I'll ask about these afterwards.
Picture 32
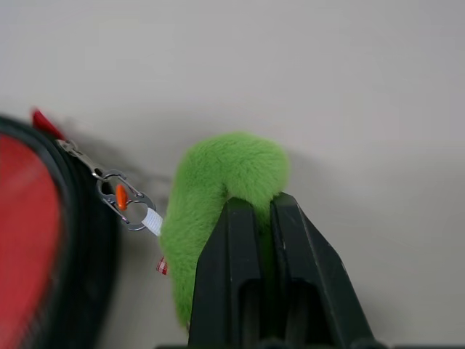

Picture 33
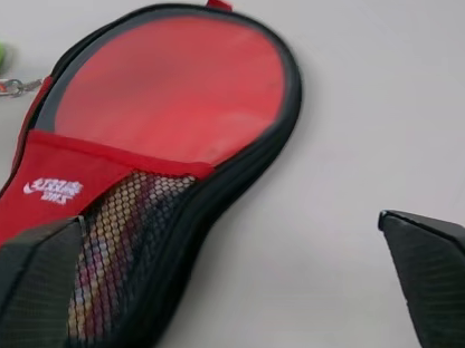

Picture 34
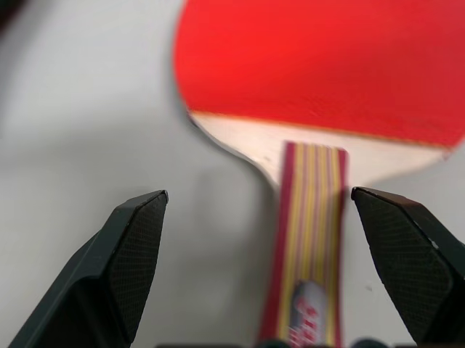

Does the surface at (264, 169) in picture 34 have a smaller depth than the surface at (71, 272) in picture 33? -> No
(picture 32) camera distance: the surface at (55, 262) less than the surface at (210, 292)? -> No
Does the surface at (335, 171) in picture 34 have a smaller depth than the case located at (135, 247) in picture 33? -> Yes
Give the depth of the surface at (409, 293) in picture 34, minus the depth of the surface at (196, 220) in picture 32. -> -2.1 cm
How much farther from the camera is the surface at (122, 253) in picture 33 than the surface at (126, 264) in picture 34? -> 14.3 cm
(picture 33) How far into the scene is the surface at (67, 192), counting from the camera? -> Approximately 23.2 cm
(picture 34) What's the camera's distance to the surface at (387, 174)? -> Approximately 12.1 cm
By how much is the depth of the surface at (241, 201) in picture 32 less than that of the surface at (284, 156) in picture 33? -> 19.6 cm
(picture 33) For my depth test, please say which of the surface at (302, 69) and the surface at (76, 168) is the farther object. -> The surface at (302, 69)
